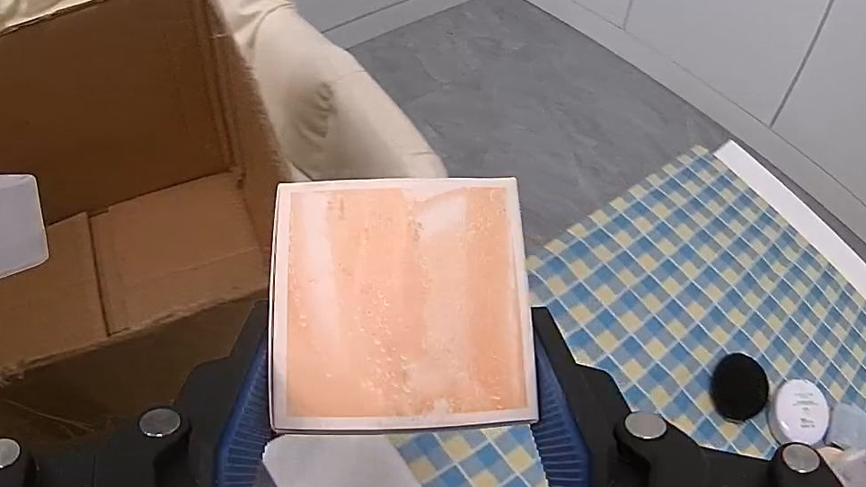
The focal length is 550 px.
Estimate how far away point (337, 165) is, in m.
0.452
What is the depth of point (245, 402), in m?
0.082
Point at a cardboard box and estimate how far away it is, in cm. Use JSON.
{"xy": [135, 112], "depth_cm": 42.7}
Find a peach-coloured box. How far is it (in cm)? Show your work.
Position in the image: (400, 283)
Opposite edges: (272, 308), (527, 302)
Apparent size = sqrt((527 - 272)**2 + (308 - 302)**2) = 255 px
True size ~ 4.9 cm
Depth = focal length * true size / apparent size = 550 * 4.9 / 255 = 10.6 cm
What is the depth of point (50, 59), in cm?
35.4
